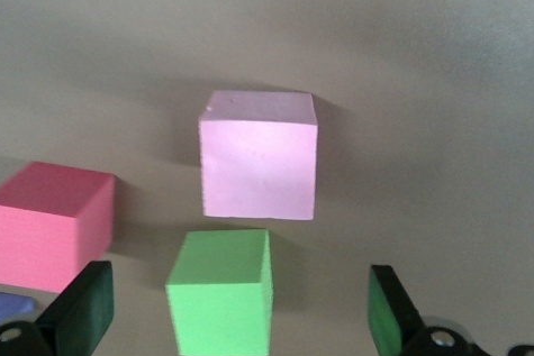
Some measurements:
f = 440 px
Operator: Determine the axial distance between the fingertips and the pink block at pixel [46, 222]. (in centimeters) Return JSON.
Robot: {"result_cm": 9.8}
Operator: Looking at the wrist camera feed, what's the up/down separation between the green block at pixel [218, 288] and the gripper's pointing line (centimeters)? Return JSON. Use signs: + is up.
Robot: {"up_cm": -5.2}
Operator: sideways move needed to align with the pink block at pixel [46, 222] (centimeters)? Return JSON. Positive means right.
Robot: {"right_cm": -12.5}
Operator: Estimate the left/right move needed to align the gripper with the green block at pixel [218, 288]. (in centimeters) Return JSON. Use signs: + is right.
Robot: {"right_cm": -2.1}
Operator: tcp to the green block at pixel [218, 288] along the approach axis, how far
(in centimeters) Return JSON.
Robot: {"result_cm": 10.5}
